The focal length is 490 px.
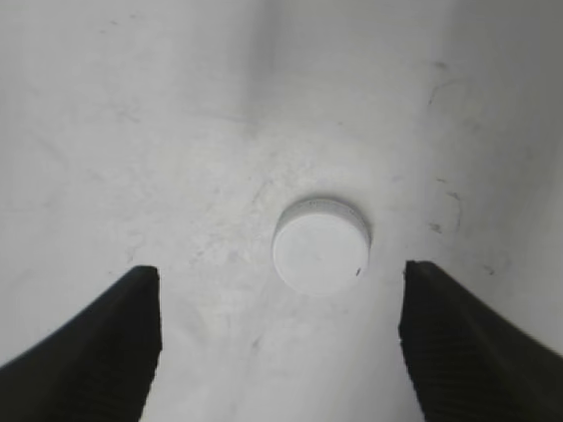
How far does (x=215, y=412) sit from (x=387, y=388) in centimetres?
8.7

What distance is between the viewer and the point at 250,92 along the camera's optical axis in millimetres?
178

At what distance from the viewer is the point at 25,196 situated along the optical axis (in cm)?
20.9

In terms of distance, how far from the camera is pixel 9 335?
24.4 cm

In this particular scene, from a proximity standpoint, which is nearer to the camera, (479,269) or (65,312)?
(479,269)

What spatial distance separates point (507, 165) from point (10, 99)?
189 mm

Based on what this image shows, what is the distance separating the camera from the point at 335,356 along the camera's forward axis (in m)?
0.23

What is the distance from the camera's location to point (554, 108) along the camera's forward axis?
0.17m

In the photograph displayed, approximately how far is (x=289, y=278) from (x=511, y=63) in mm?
113

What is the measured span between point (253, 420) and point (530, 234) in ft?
0.52

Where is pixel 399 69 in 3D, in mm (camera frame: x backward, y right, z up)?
(-168, 41, 49)

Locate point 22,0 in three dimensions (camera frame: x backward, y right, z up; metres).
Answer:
(-0.174, -0.092, 0.075)

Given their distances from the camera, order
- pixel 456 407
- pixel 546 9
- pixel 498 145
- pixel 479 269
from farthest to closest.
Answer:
pixel 479 269 → pixel 498 145 → pixel 546 9 → pixel 456 407

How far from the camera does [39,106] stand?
0.19 meters

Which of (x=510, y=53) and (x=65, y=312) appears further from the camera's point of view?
(x=65, y=312)

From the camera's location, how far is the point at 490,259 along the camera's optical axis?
0.640ft

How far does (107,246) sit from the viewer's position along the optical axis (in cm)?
21.5

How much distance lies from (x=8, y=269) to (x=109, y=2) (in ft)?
0.43

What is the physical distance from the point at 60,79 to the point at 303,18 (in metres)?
0.09

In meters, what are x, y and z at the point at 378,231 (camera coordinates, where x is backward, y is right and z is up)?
(-0.196, 0.039, -0.008)

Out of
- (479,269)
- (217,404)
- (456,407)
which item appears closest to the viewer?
(456,407)

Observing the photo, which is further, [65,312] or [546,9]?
[65,312]

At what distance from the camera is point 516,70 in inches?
6.45
